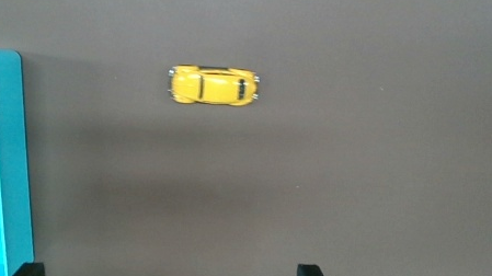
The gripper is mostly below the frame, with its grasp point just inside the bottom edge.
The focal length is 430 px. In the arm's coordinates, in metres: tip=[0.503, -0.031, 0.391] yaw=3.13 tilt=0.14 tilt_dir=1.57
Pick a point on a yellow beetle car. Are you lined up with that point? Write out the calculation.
Yellow beetle car: pixel (214, 85)
Going straight down, the gripper lands at: (190, 97)
Offset right in the picture ≈ 0.029 m
Offset up in the picture ≈ 0.014 m
Picture right, in the arm's axes = (cos(yaw), sin(yaw)) = (cos(3.13), sin(3.13)) = (-1.000, 0.012)
Picture up, in the arm's axes = (-sin(yaw), cos(yaw)) = (-0.012, -1.000)
Move = offset right * picture right + offset up * picture up = 0.029 * (-1.000, 0.012) + 0.014 * (-0.012, -1.000) = (-0.029, -0.014) m
New position = tip + move = (0.503, -0.031) + (-0.029, -0.014) = (0.474, -0.045) m
Length of the move = sqrt((-0.029)^2 + (-0.014)^2) = 0.032 m
Lined up (within 0.02 m)? 0.032 >= 0.02, so no
